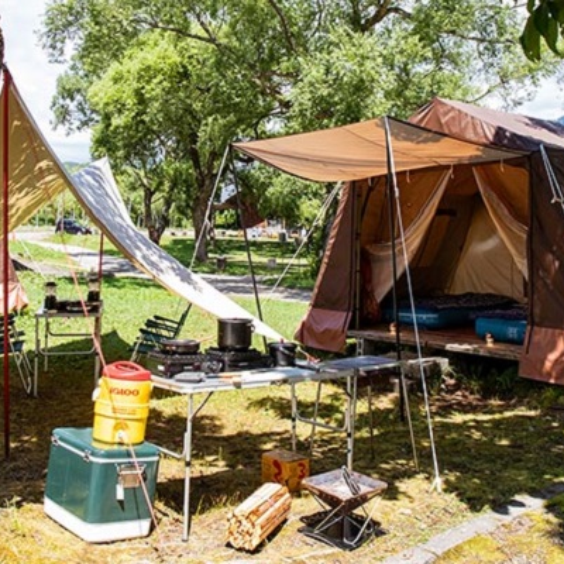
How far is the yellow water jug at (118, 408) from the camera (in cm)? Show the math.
Edge pixels: (121, 360), (121, 445)
Actual span ≈ 37.8 cm
Span in pixels = 445 − 360 = 85 px
Focal length ≈ 730 px
Depth = focal length × actual span / span in pixels = 730 × 37.8 / 85 = 324.6 cm
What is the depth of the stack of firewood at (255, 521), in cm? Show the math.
Edge pixels: (229, 545), (287, 487)
Actual span ≈ 35.9 cm
Span in pixels = √((287 − 229)² + (545 − 487)²) = 82 px
Depth = focal length × actual span / span in pixels = 730 × 35.9 / 82 = 319.6 cm
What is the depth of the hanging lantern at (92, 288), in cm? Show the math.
Edge pixels: (94, 274), (93, 302)
Actual span ≈ 26.9 cm
Span in pixels = √((94 − 93)² + (302 − 274)²) = 28 px
Depth = focal length × actual span / span in pixels = 730 × 26.9 / 28 = 701.3 cm
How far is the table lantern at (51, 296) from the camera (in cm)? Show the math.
Edge pixels: (50, 281), (50, 310)
Actual span ≈ 25.0 cm
Span in pixels = 310 − 281 = 29 px
Depth = focal length × actual span / span in pixels = 730 × 25.0 / 29 = 629.3 cm
